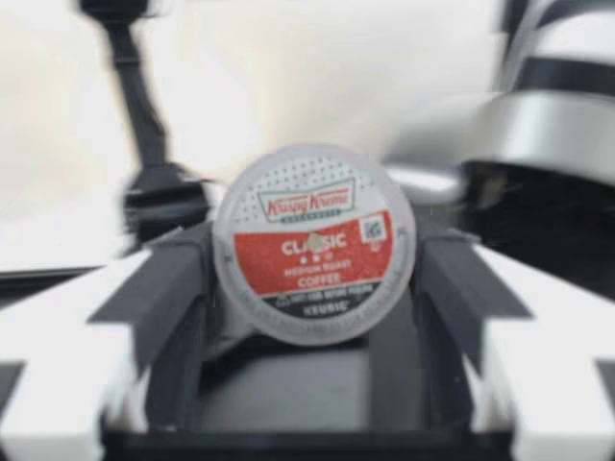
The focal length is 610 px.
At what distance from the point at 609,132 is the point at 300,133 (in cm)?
73.6

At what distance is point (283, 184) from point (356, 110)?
2.770 feet

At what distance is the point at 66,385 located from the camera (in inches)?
2.38

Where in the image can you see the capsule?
(314, 245)

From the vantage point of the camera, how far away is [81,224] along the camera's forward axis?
94.6cm

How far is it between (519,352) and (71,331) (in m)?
0.05

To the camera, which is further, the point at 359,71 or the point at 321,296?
the point at 359,71

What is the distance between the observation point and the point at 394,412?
0.47 metres

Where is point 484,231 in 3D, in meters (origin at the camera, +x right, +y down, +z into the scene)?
(0.098, -0.004, 0.332)

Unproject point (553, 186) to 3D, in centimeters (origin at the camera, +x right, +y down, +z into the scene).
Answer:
(12.4, -2.6, 30.5)

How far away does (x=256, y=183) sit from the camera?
0.367 ft

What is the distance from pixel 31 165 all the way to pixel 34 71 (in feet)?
0.45

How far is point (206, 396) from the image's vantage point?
0.62 metres

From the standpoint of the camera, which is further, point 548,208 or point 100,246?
point 100,246

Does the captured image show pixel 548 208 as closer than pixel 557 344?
No

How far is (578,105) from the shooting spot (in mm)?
269

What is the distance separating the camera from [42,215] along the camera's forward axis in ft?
3.06

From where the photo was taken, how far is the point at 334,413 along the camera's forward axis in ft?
1.98
